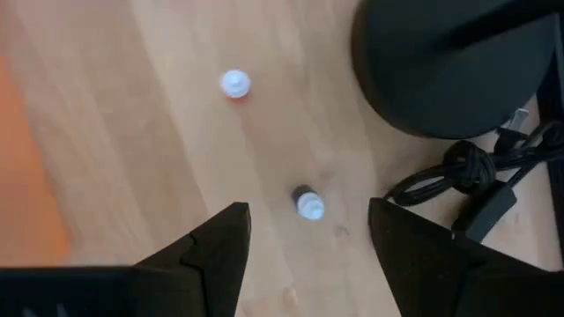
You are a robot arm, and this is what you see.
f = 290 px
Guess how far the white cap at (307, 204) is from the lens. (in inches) Approximately 7.5 inches.
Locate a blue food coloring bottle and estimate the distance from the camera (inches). This image doesn't seem to have a blue food coloring bottle in it.
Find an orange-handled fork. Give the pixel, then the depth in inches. The camera can't see the orange-handled fork from here.
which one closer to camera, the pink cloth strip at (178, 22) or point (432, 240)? This photo doesn't show any pink cloth strip.
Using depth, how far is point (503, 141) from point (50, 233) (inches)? They're about 13.4 inches apart.
